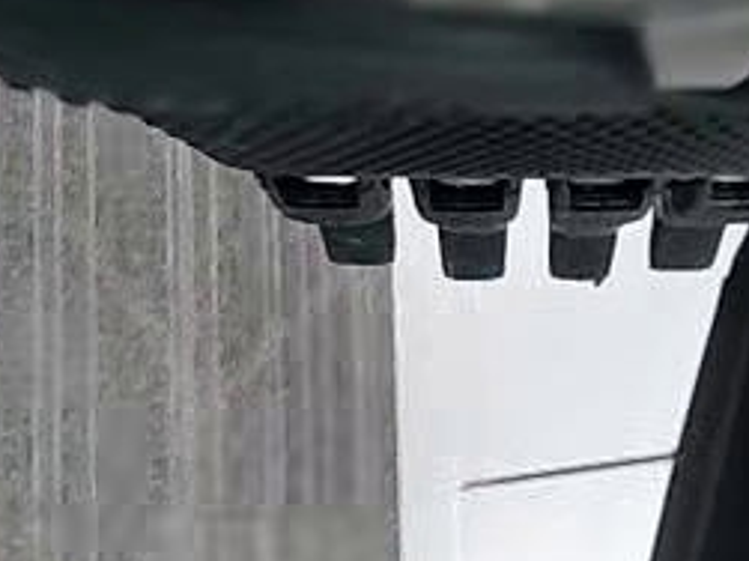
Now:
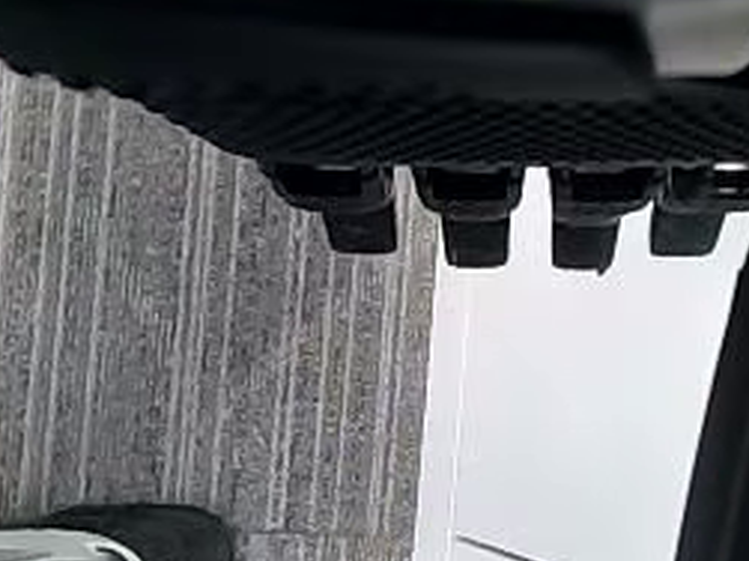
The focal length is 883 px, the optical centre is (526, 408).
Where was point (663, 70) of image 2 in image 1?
on the gripper
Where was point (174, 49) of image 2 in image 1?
on the gripper
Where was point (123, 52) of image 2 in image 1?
on the gripper
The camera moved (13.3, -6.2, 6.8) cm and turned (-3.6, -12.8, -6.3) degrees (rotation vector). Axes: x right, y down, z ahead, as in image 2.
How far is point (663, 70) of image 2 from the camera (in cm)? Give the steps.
Same point in image 1: it moves with the camera, so can't triangulate
Estimated depth ≈ 5.5 cm
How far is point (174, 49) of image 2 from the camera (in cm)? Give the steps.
Same point in image 1: it moves with the camera, so can't triangulate
Estimated depth ≈ 5.6 cm
